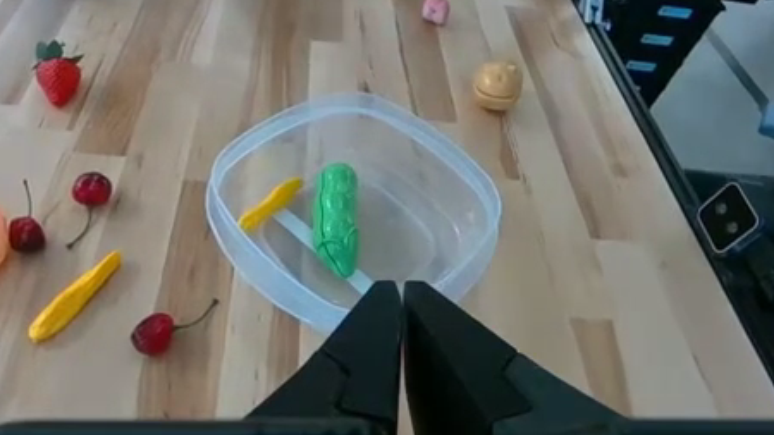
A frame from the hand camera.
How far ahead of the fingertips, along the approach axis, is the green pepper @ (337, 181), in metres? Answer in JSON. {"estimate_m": 0.278}
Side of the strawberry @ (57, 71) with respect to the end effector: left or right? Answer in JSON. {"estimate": "left"}
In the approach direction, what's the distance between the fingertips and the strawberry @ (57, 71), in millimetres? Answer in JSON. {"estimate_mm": 336}
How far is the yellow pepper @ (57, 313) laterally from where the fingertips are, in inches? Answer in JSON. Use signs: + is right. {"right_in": -7.2}
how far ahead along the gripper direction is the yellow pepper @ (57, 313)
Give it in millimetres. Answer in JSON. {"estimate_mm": 183}
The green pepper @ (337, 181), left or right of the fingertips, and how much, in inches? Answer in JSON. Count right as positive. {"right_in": -1.0}
